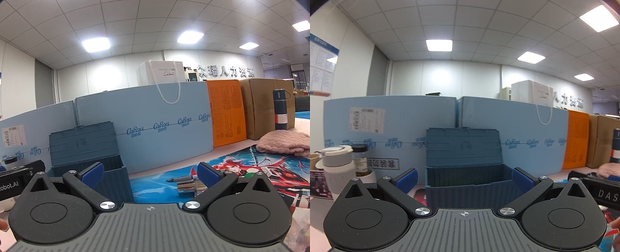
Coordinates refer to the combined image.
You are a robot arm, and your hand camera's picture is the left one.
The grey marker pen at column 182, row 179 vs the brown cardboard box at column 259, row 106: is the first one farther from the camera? no
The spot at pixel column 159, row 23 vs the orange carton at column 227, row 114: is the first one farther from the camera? yes
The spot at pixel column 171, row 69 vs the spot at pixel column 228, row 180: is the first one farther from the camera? yes
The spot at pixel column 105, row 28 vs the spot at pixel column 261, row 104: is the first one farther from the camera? yes
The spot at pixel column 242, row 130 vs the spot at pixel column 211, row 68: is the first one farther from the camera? no
